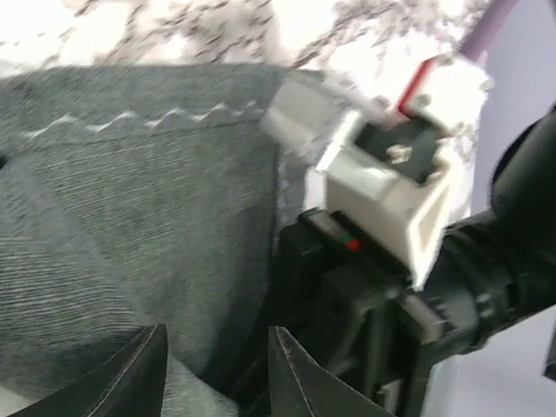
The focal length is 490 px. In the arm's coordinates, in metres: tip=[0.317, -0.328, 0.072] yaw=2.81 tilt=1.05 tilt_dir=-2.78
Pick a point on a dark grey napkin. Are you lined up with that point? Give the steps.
Dark grey napkin: at (51, 212)
Going straight down, the gripper lands at: (100, 301)
Offset right in the image ≈ -0.029 m
Offset up in the image ≈ 0.040 m
Image right, in the arm's axes = (cos(yaw), sin(yaw)) = (cos(2.81), sin(2.81)) = (-0.946, 0.326)
Image up, in the arm's axes = (-sin(yaw), cos(yaw)) = (-0.326, -0.946)
Move = offset right × image right + offset up × image up = -0.029 × (-0.946, 0.326) + 0.040 × (-0.326, -0.946) = (0.014, -0.047) m
Target = tip + move = (0.317, -0.328) + (0.014, -0.047) = (0.331, -0.375) m
Distance to move = √(0.014² + (-0.047)²) = 0.049 m
Lined up (within 0.02 m)? 0.049 ≥ 0.02, so no
